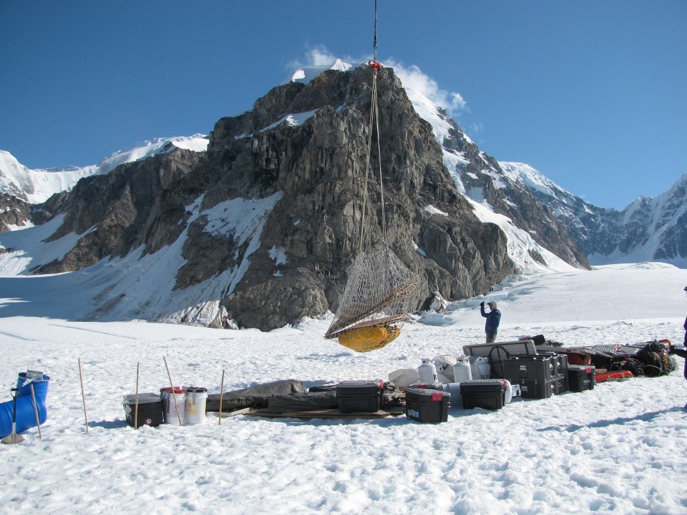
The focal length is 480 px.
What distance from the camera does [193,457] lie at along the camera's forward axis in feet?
18.2

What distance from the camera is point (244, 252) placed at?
38.9m

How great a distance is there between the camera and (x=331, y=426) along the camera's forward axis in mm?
7027

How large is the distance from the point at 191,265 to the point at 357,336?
101 feet

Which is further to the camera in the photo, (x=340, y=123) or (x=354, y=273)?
(x=340, y=123)

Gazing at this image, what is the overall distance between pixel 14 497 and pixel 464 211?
50415 mm

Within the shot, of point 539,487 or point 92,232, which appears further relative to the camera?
point 92,232

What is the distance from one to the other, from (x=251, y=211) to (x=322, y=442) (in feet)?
124

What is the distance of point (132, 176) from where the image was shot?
74188 mm

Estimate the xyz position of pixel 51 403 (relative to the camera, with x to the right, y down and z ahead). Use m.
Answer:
(-5.26, 2.63, 8.63)

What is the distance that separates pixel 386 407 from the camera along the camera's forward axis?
7852mm

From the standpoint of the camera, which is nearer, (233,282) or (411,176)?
(233,282)

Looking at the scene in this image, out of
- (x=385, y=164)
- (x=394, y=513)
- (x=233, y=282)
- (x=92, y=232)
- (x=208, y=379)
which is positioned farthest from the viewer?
(x=92, y=232)

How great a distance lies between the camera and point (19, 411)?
6.41 m

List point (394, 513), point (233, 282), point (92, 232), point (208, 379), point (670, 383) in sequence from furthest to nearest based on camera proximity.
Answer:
1. point (92, 232)
2. point (233, 282)
3. point (208, 379)
4. point (670, 383)
5. point (394, 513)

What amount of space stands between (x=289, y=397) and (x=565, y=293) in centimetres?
3283

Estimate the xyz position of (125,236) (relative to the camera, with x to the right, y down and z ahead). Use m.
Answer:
(-26.11, -2.53, 57.19)

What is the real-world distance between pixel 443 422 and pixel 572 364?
4.72m

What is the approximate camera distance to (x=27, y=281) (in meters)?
52.1

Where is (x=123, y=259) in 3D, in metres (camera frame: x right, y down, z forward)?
(-23.64, 0.25, 51.47)

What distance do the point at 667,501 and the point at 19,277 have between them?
64436 millimetres

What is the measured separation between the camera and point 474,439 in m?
5.97

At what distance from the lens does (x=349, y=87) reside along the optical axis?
51031 mm
